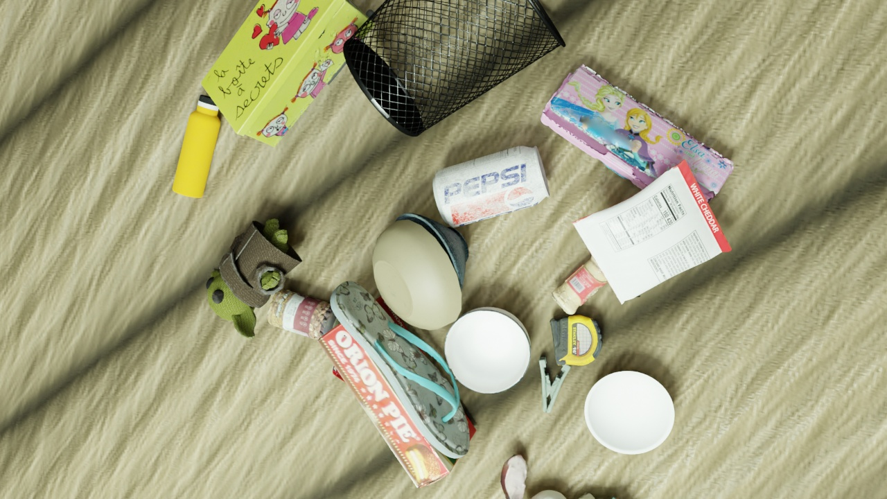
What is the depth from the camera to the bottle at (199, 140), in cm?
91.8
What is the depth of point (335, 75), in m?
0.841
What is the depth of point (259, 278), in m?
0.849
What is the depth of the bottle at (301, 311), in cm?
90.8
